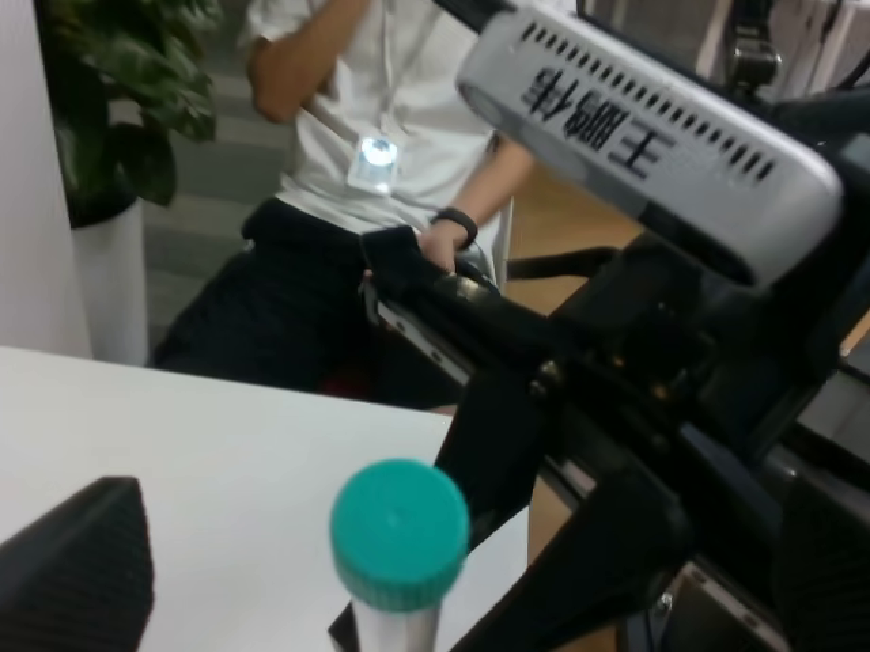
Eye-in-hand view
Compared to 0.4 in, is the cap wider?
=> Yes.
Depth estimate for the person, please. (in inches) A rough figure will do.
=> 39 in.
